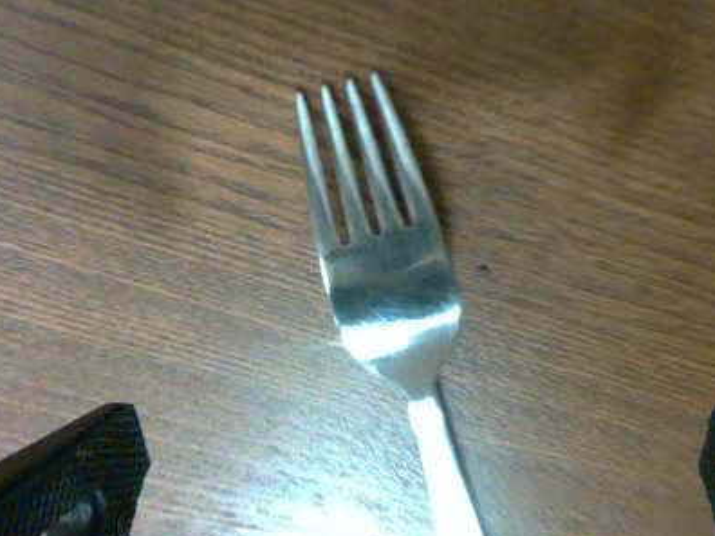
Operator: How far is the fork from the end effector fingertips?
Robot: 3.7 centimetres
